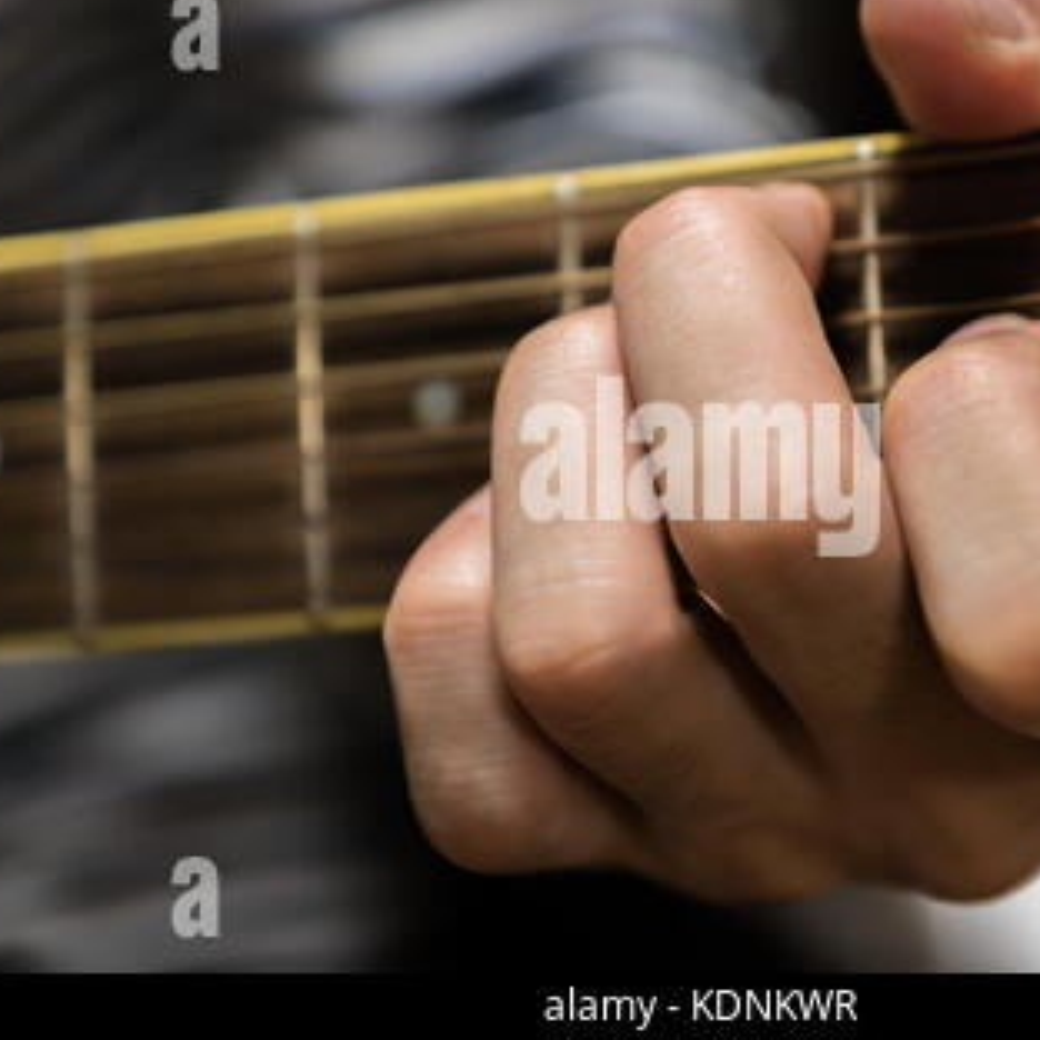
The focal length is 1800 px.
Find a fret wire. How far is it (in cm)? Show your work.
Position in the image: (311, 415)
Opposite edges: (305, 208), (318, 621)
Apparent size = sqrt((318 - 305)^2 + (621 - 208)^2) = 413 px
Physical size: about 4.7 cm
Depth = focal length * physical size / apparent size = 1800 * 4.7 / 413 = 20.5 cm
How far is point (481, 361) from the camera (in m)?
0.198
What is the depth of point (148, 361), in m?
0.213
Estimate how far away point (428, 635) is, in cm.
18.2
